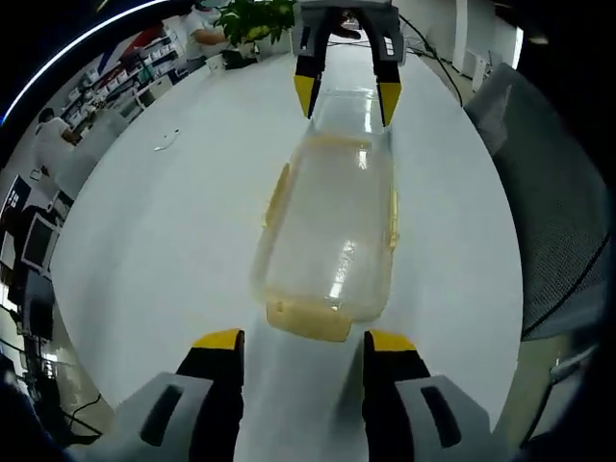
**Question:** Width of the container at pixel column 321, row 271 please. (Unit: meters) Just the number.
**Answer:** 0.120

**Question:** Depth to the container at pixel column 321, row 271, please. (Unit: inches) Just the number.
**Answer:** 6.3

